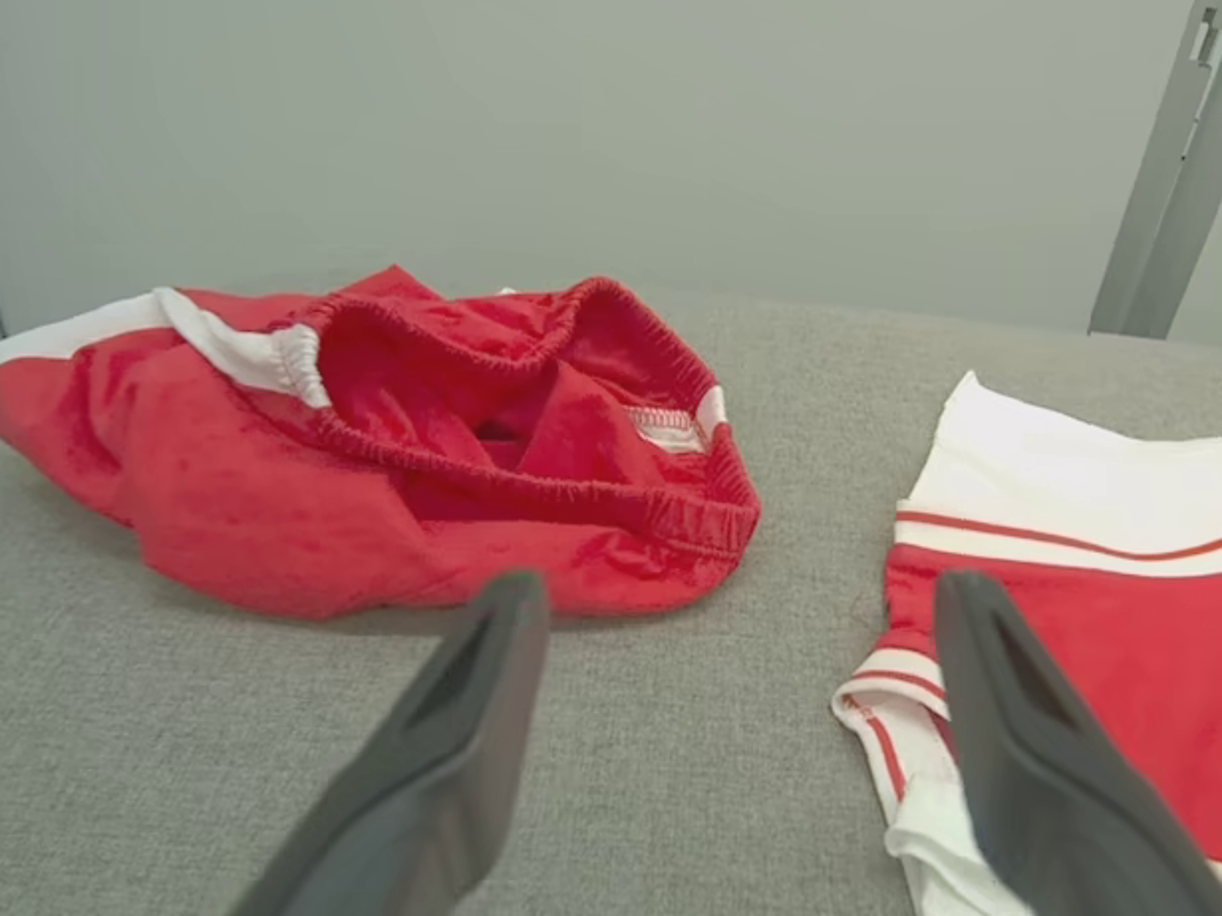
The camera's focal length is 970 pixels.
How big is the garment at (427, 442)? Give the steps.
Physical size: about 23.0 cm
Edge pixels: (15, 448), (735, 439)
Size in the image = sqrt((735 - 15)^2 + (448 - 439)^2) = 720 px
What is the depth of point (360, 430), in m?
0.300
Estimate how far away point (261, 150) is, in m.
0.765
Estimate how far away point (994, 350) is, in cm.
47.7
